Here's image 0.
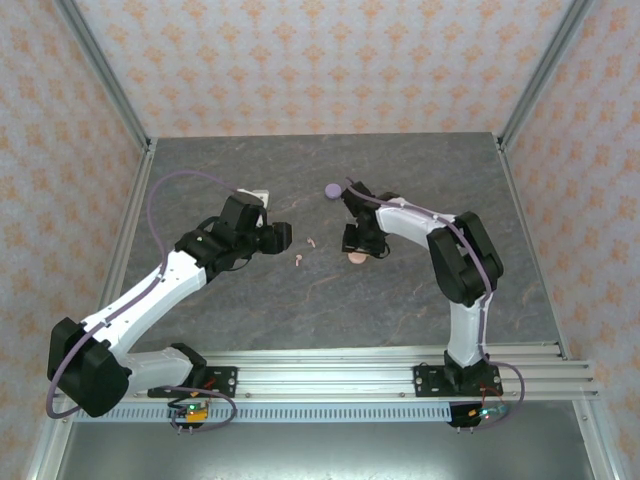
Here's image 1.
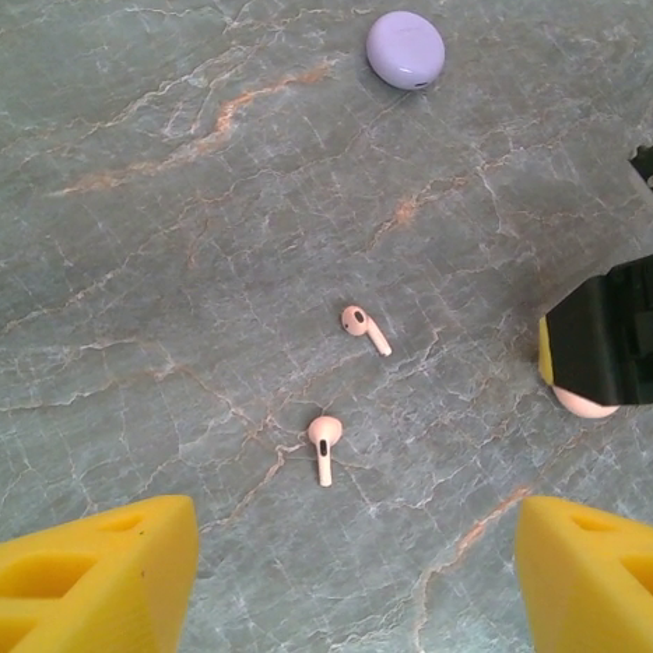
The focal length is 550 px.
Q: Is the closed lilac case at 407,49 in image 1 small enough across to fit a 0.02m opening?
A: no
